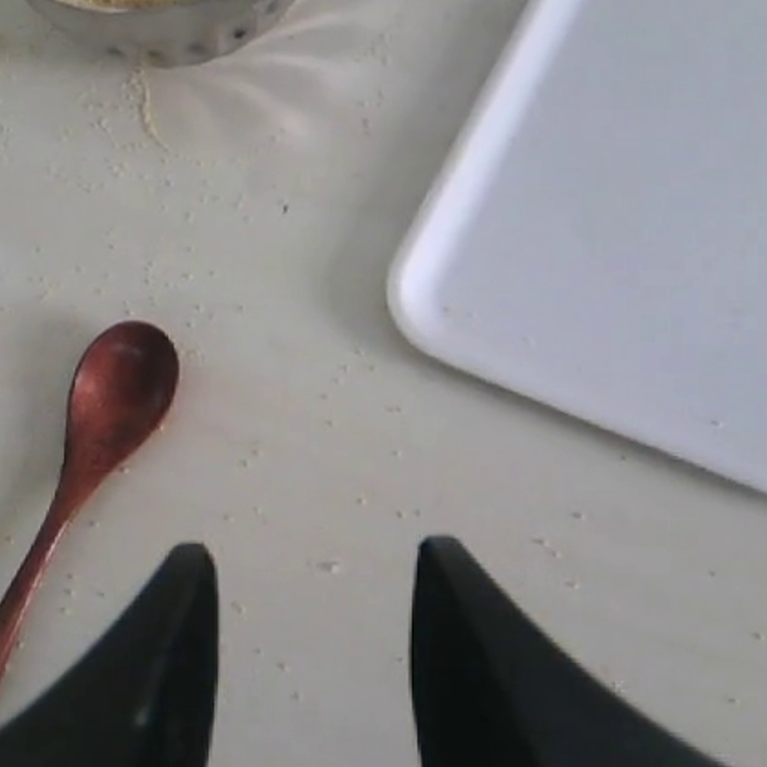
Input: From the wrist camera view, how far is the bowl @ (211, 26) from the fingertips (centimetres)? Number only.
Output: 28.6
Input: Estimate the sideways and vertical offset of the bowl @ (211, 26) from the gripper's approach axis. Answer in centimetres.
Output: left: 3.6; up: 7.2
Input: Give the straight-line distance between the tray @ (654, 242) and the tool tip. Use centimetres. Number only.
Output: 27.2
